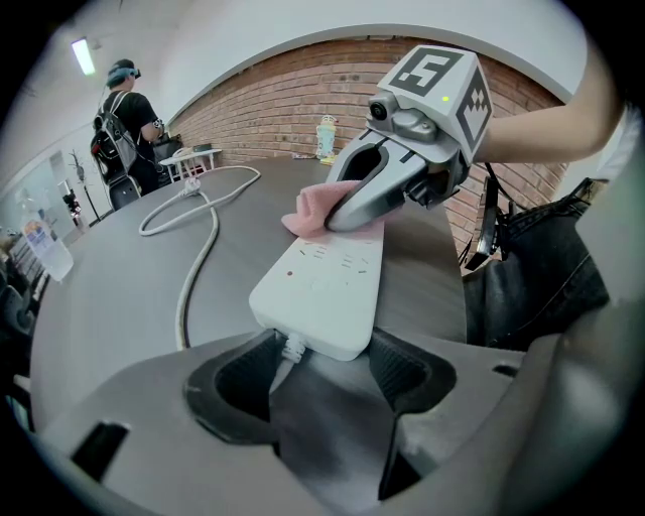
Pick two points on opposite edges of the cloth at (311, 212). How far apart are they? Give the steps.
Physical span: about 5.9 cm
Edges: (297, 235), (332, 182)
Span in the image = sqrt((332 - 297)^2 + (235 - 182)^2) = 64 px
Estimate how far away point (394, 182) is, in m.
0.109
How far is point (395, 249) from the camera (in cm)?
20.3
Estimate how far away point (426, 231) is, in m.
0.259
